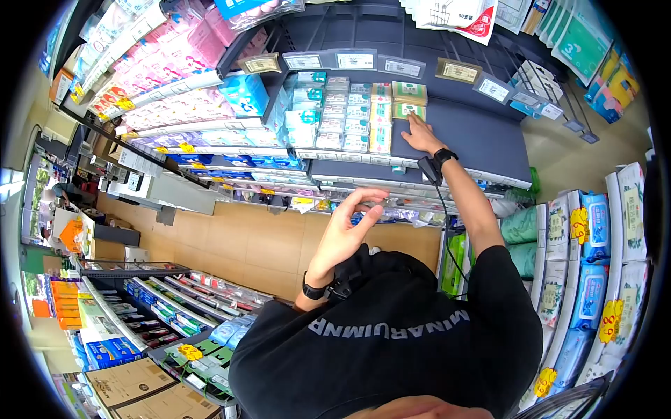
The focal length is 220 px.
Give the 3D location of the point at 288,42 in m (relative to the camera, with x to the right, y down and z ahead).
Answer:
(-0.133, -0.520, 0.521)

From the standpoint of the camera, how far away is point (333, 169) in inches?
34.90

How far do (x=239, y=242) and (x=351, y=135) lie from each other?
1598 millimetres

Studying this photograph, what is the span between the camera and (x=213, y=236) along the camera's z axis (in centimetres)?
190.2

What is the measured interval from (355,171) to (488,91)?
63.4 centimetres

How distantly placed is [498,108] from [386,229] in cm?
112.1

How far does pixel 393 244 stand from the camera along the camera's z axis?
156.9 cm

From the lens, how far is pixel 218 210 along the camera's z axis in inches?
75.20

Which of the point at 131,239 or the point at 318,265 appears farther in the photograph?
the point at 131,239

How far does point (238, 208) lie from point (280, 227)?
1.557 feet

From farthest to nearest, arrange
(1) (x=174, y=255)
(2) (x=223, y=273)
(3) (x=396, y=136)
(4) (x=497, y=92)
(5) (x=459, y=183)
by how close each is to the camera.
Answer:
(1) (x=174, y=255), (2) (x=223, y=273), (3) (x=396, y=136), (5) (x=459, y=183), (4) (x=497, y=92)

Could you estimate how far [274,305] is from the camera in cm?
40.2

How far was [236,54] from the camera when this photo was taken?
1.091 ft

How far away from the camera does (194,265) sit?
1.81 m

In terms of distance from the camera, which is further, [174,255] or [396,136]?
[174,255]

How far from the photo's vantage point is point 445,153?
0.47 meters

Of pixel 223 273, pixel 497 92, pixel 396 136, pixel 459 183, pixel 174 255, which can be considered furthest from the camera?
pixel 174 255

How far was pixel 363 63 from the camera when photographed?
0.988ft

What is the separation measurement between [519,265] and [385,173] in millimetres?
684

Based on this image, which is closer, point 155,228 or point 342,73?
point 342,73

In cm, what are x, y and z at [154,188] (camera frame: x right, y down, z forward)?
(-195.7, -22.1, 179.0)

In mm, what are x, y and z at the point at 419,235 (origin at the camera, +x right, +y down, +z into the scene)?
(659, 204, 1525)

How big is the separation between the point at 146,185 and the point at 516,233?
217.6 cm
